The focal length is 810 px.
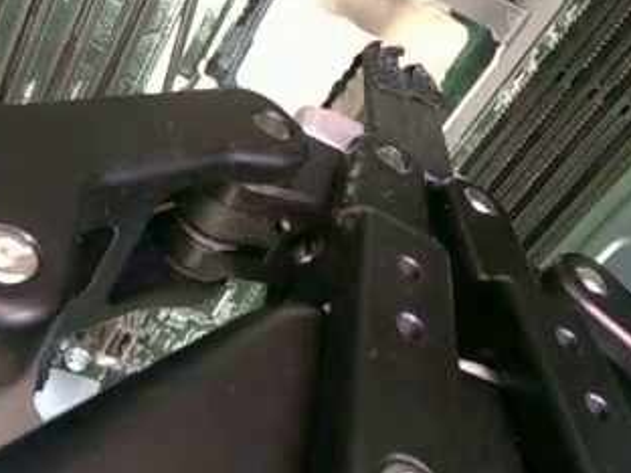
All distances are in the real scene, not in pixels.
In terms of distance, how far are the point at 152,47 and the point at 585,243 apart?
129 mm

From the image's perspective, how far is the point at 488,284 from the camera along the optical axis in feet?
0.339

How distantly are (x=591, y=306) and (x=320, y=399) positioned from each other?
0.175 ft

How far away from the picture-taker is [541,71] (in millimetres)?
190

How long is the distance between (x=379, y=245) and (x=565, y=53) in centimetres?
11.5

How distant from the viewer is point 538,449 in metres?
0.083

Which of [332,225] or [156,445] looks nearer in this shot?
[156,445]

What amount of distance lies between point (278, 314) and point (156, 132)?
0.092ft

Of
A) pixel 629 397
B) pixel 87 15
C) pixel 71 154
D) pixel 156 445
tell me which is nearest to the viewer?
pixel 156 445

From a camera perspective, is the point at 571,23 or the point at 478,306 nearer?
the point at 478,306

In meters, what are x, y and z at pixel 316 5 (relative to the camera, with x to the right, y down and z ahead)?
(0.000, -0.050, 0.171)

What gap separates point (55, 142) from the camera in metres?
0.086

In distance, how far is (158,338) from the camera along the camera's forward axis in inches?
9.81

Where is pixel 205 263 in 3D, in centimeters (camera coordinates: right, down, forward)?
(-1.5, 0.3, 10.9)

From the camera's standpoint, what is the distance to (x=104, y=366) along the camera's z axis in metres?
0.253

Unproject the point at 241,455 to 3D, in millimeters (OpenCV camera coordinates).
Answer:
(-6, 18, 69)

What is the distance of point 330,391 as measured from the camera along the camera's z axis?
74 millimetres

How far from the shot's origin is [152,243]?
109mm

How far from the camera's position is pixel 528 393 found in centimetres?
8.8

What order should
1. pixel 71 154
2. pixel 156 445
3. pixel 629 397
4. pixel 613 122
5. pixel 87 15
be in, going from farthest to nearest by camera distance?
pixel 613 122 > pixel 87 15 > pixel 629 397 > pixel 71 154 > pixel 156 445

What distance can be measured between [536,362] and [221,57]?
0.118 meters

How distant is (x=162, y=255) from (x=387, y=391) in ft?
0.148
